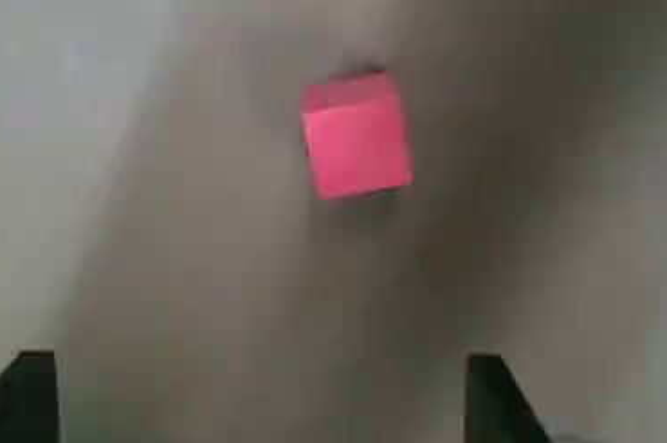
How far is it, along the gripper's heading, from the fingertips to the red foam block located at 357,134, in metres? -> 0.275 metres
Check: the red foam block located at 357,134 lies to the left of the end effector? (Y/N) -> N
